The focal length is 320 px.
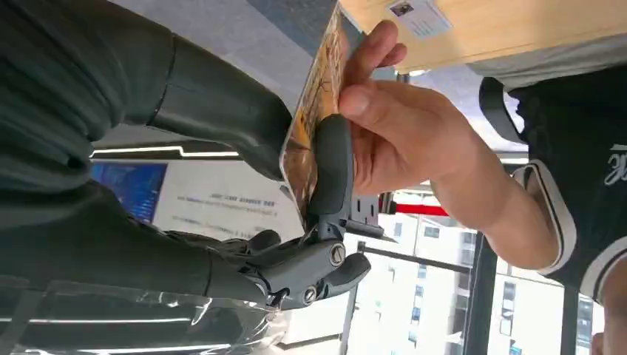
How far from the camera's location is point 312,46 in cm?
192.1

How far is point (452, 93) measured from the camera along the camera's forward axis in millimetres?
2193

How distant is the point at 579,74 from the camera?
654 millimetres

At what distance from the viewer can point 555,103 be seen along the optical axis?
68.2cm

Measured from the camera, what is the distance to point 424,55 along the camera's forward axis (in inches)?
20.25

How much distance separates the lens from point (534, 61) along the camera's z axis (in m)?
0.639

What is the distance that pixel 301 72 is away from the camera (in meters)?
2.296

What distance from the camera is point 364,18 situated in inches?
17.92

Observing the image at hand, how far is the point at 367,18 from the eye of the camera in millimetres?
454
